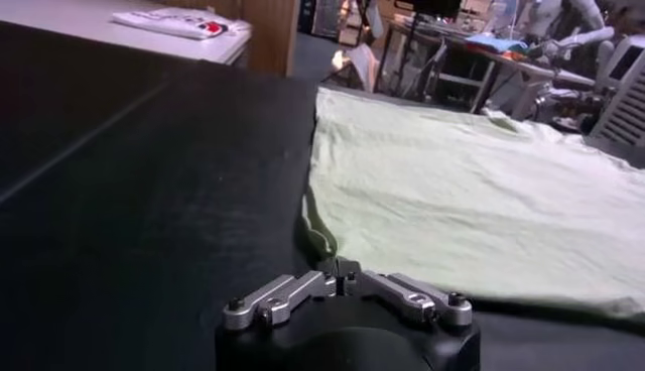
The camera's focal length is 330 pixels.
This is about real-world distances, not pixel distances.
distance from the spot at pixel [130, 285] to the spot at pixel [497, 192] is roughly 15 inches
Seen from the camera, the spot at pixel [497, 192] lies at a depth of 15 inches.
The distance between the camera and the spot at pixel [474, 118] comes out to 24 inches.
